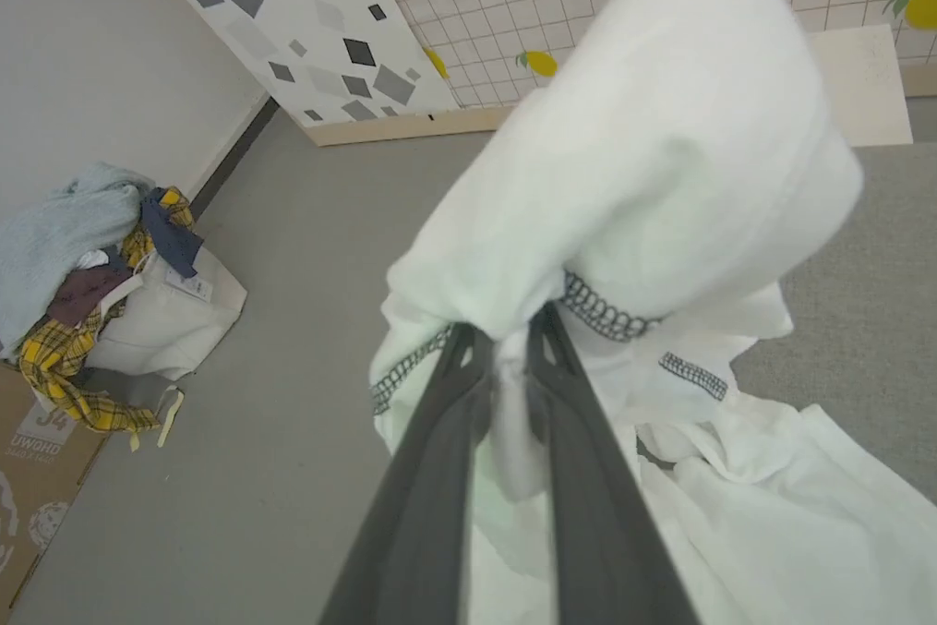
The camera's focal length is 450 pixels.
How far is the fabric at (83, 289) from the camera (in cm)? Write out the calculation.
Real span ≈ 13.4 cm
Endpoints: (52, 318), (109, 266)
Span in pixels = sqrt((109 - 52)^2 + (318 - 266)^2) = 77 px
Distance from the camera = focal length * real span / span in pixels = 450 * 13.4 / 77 = 78.3 cm
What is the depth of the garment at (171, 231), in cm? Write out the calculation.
Real span ≈ 19.5 cm
Endpoints: (152, 191), (193, 275)
Span in pixels = sqrt((193 - 152)^2 + (275 - 191)^2) = 93 px
Distance from the camera = focal length * real span / span in pixels = 450 * 19.5 / 93 = 94.4 cm
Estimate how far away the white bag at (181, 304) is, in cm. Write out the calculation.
Real span ≈ 31.6 cm
Endpoints: (139, 374), (212, 255)
Span in pixels = sqrt((212 - 139)^2 + (374 - 255)^2) = 140 px
Distance from the camera = focal length * real span / span in pixels = 450 * 31.6 / 140 = 101.6 cm
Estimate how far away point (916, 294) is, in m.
0.24
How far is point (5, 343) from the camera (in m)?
0.82
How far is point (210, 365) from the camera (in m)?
1.07
